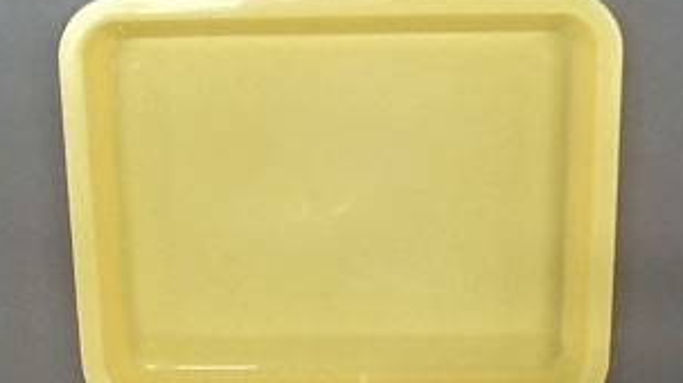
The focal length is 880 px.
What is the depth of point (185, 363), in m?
0.583
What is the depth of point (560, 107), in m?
0.542
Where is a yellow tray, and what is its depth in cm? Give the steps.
Pixel: (341, 197)
Edge pixels: (71, 211), (614, 201)
Apparent span = sqrt((614 - 71)^2 + (211 - 201)^2) = 543 px
Real span ≈ 33.4 cm
Distance from the camera = focal length * real span / apparent span = 880 * 33.4 / 543 = 54.1 cm
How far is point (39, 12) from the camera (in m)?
0.542
